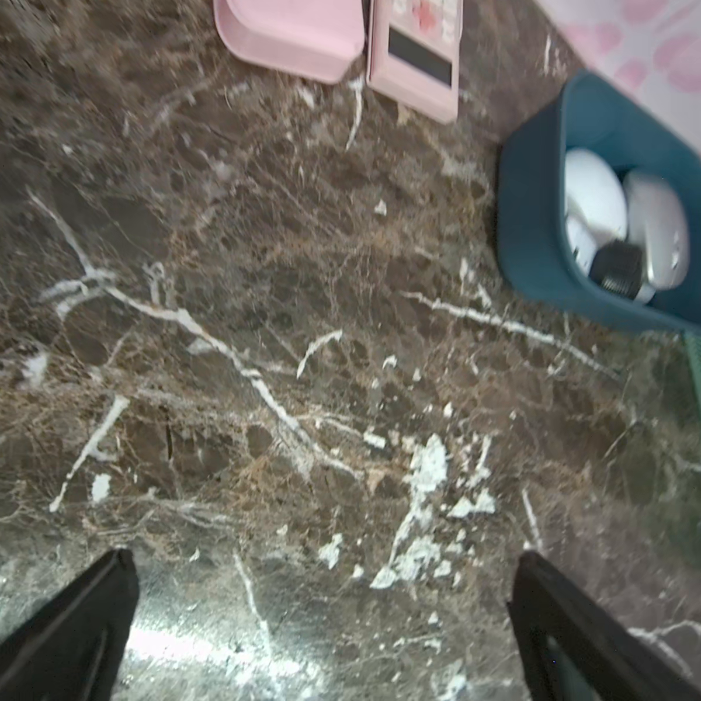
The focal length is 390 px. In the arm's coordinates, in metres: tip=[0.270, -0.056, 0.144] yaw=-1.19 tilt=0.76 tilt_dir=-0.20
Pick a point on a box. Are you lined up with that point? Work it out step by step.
Box: at (531, 243)
Going straight down, the gripper lands at: (206, 484)
Error right in the picture ≈ 0.221 m
Error up in the picture ≈ 0.152 m
Picture right, in the arm's axes = (cos(yaw), sin(yaw)) = (cos(-1.19), sin(-1.19)) = (0.372, -0.928)
Picture up, in the arm's axes = (-sin(yaw), cos(yaw)) = (0.928, 0.372)
Move = error right · picture right + error up · picture up = 0.221 · (0.372, -0.928) + 0.152 · (0.928, 0.372) = (0.223, -0.149) m
New position = tip + move = (0.270, -0.056) + (0.223, -0.149) = (0.493, -0.205) m
Distance to move = √(0.223² + (-0.149)²) = 0.268 m
Lined up (within 0.02 m)? 0.268 ≥ 0.02, so no
